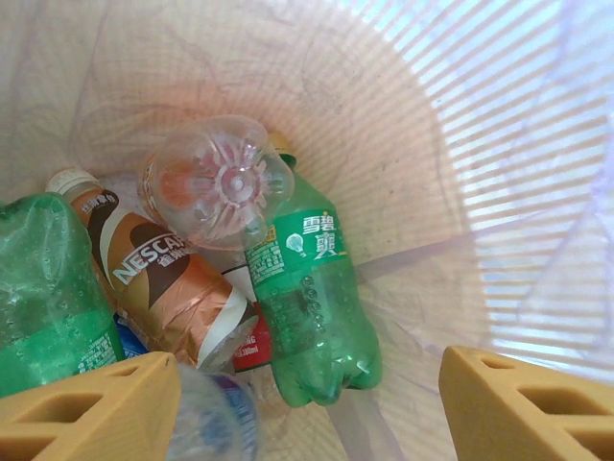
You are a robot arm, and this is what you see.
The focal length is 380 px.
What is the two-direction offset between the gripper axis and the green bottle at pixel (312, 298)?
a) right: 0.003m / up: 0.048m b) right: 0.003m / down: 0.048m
b
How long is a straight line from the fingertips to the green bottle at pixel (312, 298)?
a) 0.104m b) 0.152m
a
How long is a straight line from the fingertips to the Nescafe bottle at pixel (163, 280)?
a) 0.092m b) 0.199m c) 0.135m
c
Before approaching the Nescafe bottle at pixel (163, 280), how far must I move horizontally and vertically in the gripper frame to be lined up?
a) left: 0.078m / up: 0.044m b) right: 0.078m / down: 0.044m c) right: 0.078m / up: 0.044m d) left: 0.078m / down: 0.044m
d
